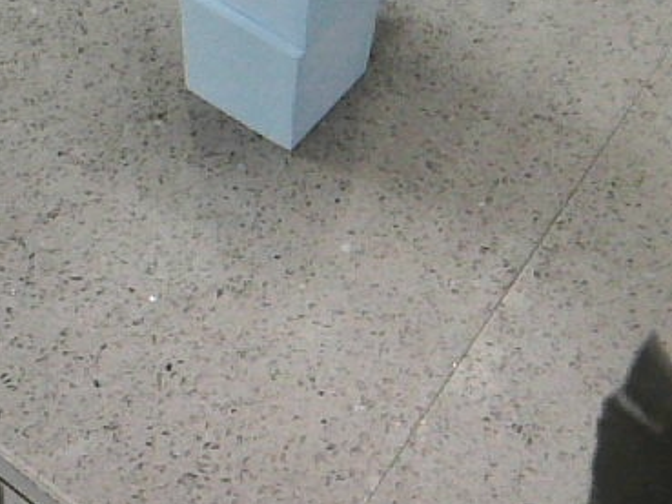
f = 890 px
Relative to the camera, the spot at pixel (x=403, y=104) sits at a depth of 0.407 m.
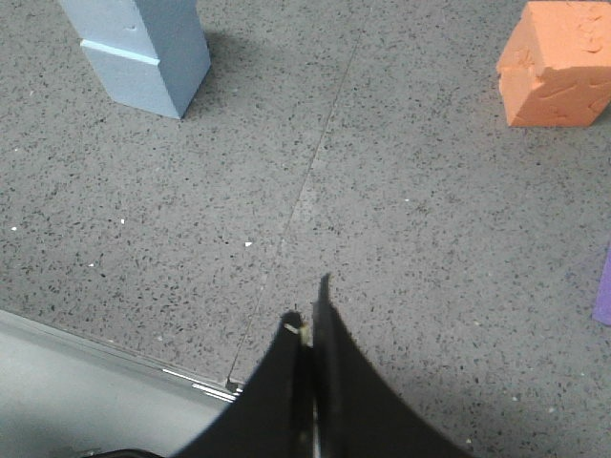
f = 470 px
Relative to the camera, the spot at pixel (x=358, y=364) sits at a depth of 0.087 m.
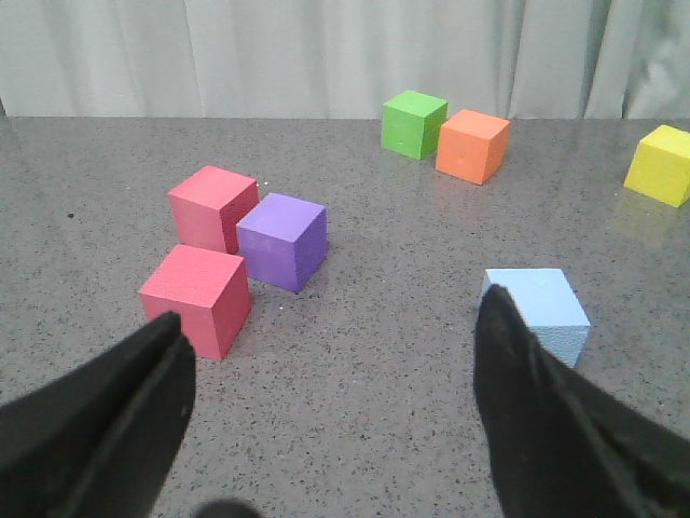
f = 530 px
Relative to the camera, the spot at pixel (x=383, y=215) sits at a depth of 0.583 m.
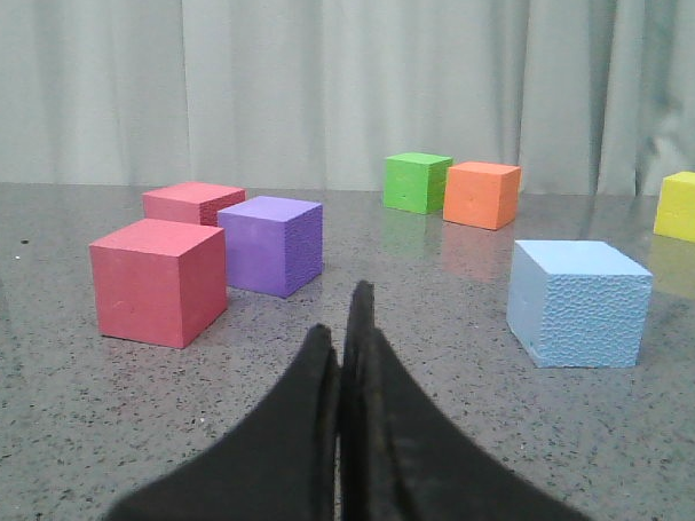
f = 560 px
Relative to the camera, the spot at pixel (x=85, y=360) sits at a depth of 0.336 m.
